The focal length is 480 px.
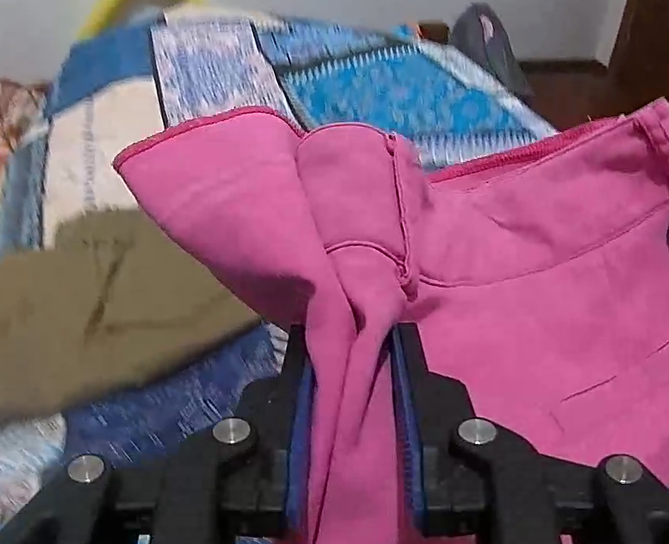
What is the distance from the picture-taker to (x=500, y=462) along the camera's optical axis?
69 mm

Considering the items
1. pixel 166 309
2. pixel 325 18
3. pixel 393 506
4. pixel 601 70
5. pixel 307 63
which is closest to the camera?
pixel 393 506

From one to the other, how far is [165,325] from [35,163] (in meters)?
0.35

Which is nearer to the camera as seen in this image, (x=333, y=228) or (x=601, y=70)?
(x=333, y=228)

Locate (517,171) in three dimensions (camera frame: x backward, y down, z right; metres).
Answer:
(-0.176, -0.038, 0.072)

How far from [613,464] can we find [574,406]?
8.5 centimetres

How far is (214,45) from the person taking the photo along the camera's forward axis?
2.116 ft

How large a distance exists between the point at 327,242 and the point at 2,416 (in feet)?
1.06

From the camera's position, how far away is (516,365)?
145 millimetres

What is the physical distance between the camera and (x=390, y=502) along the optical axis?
0.315 ft

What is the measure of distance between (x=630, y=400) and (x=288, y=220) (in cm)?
13.4

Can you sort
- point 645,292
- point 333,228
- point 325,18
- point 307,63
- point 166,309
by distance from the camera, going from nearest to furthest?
point 333,228 < point 645,292 < point 166,309 < point 307,63 < point 325,18

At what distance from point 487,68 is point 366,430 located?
165.9 cm

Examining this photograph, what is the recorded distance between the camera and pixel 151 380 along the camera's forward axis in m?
0.33

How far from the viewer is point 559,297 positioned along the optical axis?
161 millimetres

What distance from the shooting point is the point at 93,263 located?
39.4cm

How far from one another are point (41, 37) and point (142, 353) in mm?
1346

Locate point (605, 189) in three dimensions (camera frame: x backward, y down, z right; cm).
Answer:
(-16.9, -3.1, 10.8)

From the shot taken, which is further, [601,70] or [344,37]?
[601,70]

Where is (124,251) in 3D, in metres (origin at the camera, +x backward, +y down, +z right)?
(-0.412, -0.015, -0.193)

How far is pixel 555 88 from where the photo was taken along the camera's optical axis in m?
1.88

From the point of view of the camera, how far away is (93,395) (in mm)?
313

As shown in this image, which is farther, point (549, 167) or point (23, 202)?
point (23, 202)
